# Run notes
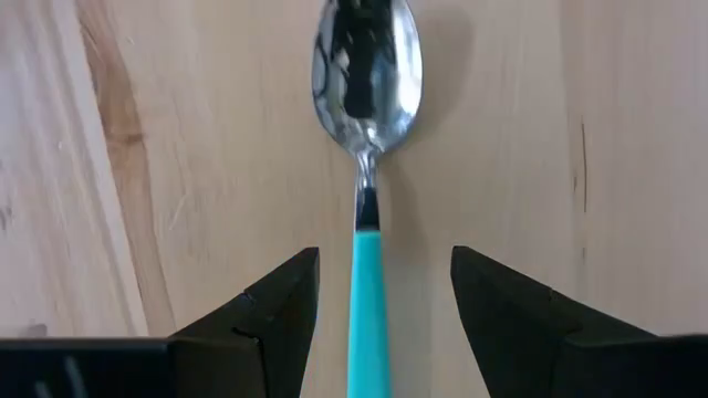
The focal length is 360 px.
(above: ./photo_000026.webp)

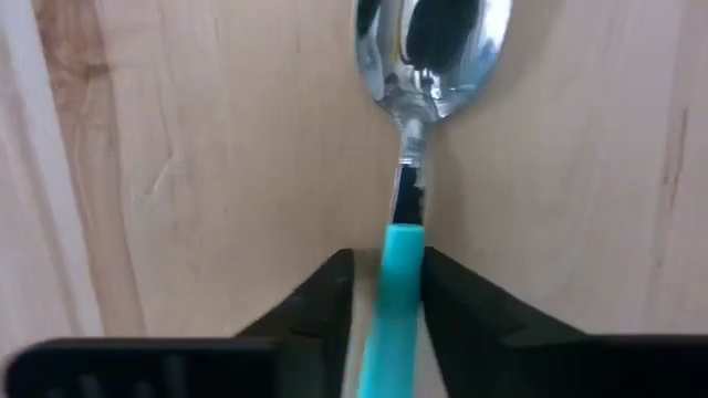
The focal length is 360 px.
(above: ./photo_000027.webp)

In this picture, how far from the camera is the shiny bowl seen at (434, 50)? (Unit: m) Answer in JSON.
{"answer_m": 0.088}
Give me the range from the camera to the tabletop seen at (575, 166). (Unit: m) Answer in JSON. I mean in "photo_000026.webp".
{"answer_m": 0.139}
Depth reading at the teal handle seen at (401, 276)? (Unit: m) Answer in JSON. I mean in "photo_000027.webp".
{"answer_m": 0.093}
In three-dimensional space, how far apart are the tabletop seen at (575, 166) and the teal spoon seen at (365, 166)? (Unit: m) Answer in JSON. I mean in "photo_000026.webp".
{"answer_m": 0.082}
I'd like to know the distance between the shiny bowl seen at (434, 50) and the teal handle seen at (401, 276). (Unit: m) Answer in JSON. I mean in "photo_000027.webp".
{"answer_m": 0.058}
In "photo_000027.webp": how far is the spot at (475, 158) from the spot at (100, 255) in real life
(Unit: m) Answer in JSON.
{"answer_m": 0.113}
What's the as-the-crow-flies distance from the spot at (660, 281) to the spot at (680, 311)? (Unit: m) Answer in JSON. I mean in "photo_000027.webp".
{"answer_m": 0.015}
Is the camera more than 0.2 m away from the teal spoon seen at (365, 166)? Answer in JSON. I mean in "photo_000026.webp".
{"answer": false}
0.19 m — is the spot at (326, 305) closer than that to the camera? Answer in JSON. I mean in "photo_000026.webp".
{"answer": true}
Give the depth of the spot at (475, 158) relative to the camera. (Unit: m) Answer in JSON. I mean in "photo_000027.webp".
{"answer_m": 0.107}
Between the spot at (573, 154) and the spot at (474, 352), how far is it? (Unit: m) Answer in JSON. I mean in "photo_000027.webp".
{"answer_m": 0.075}
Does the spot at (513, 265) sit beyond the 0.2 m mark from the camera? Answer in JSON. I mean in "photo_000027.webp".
{"answer": false}
